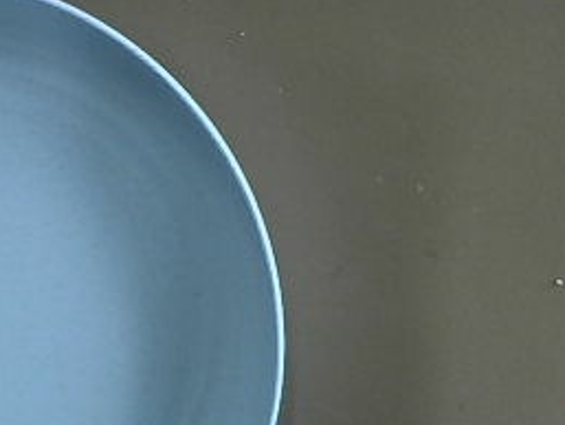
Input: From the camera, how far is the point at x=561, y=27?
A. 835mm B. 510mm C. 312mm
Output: C.
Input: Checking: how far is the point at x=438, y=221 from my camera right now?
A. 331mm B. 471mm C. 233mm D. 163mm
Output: A.
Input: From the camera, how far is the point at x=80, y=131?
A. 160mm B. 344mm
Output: B.
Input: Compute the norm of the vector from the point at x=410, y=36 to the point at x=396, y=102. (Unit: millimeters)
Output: 22mm
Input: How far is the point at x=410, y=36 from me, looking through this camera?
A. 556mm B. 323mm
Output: B.
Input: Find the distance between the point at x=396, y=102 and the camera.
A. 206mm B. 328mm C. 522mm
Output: B.
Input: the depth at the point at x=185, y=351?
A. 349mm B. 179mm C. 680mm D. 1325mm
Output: A.
